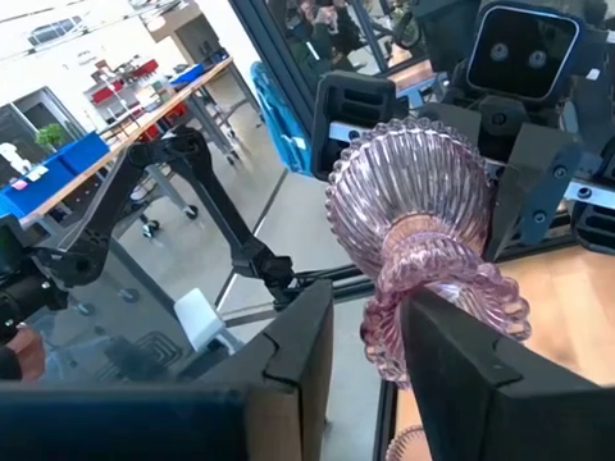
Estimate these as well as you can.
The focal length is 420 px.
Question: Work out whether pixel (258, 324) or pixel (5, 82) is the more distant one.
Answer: Pixel (5, 82).

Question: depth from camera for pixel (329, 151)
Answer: 0.24 m.

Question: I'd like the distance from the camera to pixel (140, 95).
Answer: 4.87 m.

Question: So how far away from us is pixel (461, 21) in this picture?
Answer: 0.24 m.

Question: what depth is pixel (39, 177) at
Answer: 3.04 m.

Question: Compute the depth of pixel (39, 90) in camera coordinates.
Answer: 4.37 m.

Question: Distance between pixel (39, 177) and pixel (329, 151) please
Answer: 3.40 m.

